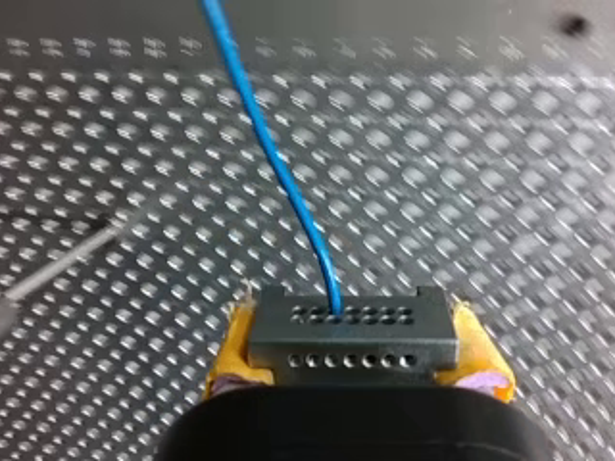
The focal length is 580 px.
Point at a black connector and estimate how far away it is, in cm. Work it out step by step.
Location: (352, 325)
Endpoints: (248, 336), (454, 336)
Span in pixels = 454 - 248 = 206 px
True span ≈ 4.0 cm
Distance = focal length · true span / span in pixels = 580 · 4.0 / 206 = 11.3 cm
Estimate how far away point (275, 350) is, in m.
0.11
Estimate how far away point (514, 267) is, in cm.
31.6
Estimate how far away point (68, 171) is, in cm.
33.9
